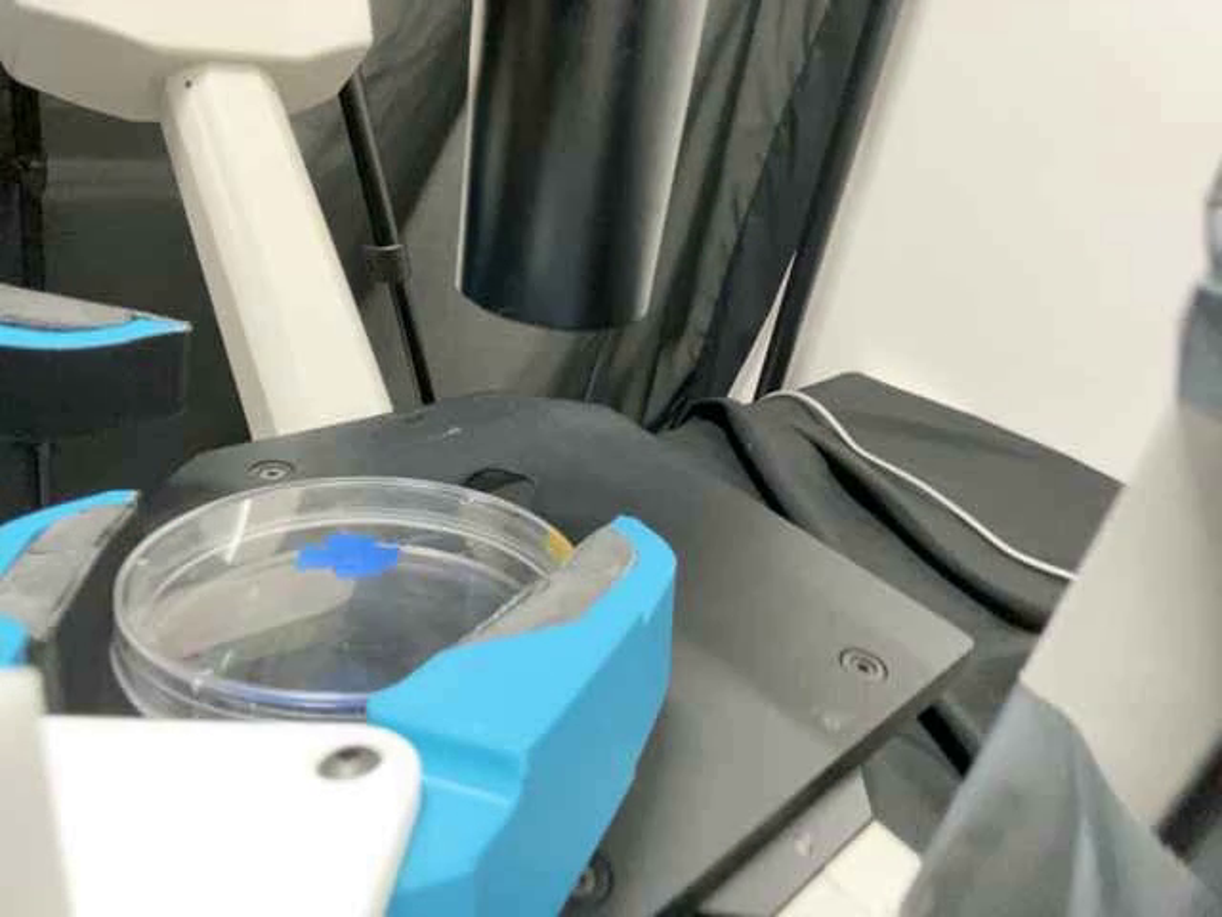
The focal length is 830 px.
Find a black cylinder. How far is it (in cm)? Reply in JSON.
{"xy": [579, 81], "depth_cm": 15.7}
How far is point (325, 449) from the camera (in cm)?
26.0
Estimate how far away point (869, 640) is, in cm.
22.4
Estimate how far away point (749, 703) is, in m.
0.199
